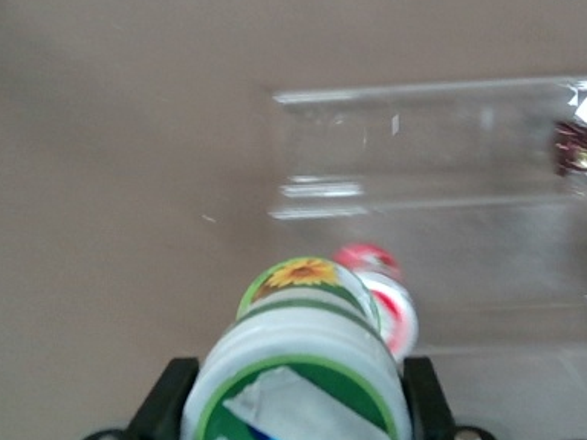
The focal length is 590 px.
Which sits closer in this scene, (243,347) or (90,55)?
(243,347)

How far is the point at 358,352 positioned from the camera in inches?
5.38

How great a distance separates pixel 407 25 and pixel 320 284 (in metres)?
0.333

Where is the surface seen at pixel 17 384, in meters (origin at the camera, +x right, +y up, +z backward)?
(-0.248, -0.147, -0.562)

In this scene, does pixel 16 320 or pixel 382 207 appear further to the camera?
pixel 16 320

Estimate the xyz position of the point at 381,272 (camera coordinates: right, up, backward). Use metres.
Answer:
(0.053, -0.032, -0.357)

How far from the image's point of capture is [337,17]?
0.460 m

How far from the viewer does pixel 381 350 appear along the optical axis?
14.4 cm

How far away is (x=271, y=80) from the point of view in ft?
1.565

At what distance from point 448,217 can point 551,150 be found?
100 mm

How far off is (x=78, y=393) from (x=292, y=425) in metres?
0.476

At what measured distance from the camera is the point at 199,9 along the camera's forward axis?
1.547ft

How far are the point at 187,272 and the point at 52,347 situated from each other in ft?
0.470

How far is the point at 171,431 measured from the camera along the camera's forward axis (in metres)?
0.129

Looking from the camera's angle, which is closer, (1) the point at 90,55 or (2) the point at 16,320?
(1) the point at 90,55

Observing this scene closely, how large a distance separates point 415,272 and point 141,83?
0.275m

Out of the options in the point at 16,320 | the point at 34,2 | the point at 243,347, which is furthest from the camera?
the point at 16,320

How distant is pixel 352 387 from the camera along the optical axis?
0.440ft

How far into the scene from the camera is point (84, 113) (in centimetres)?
50.0

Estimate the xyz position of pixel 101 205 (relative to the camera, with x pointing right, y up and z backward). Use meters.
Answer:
(-0.163, 0.013, -0.516)

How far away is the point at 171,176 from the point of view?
50.4 centimetres

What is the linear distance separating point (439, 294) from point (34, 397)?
1.233ft

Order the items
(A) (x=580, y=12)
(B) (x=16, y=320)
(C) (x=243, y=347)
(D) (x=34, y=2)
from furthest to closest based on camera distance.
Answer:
(B) (x=16, y=320) > (D) (x=34, y=2) > (A) (x=580, y=12) > (C) (x=243, y=347)
